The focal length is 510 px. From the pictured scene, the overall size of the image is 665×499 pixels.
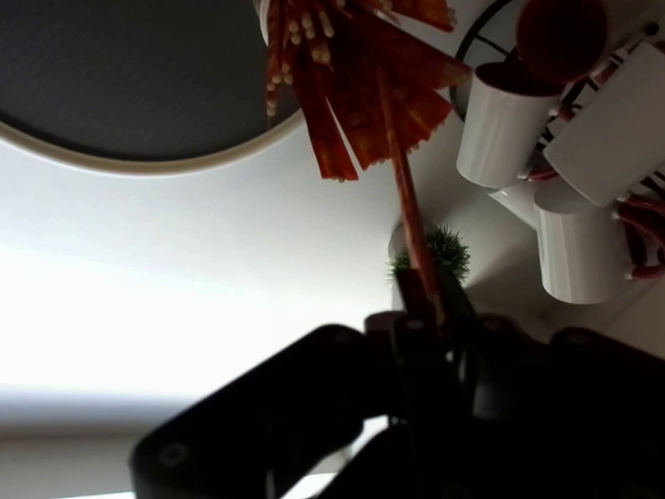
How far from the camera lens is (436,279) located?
158 millimetres

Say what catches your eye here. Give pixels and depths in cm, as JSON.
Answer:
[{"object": "small plant", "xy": [449, 255], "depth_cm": 71.5}]

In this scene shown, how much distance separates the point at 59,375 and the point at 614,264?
0.72 meters

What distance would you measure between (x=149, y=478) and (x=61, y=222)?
554 mm

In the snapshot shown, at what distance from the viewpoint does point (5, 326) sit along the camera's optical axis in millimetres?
630

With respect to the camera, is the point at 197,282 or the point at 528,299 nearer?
the point at 197,282

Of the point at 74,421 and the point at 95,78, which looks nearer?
the point at 95,78

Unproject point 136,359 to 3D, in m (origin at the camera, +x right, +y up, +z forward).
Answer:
(-0.294, -0.164, 0.758)

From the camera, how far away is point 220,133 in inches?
21.29

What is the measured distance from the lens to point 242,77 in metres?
0.51

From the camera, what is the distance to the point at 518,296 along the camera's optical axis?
1.06 metres

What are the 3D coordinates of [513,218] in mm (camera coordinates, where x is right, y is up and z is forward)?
(310, 53, 872)

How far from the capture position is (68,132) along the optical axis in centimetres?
48.5

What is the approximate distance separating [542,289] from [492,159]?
2.052 feet

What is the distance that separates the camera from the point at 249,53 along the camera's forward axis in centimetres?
49.5

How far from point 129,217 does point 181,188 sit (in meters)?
0.07

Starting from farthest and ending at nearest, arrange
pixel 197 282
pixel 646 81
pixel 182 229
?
pixel 197 282
pixel 182 229
pixel 646 81

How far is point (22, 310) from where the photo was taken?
622 mm
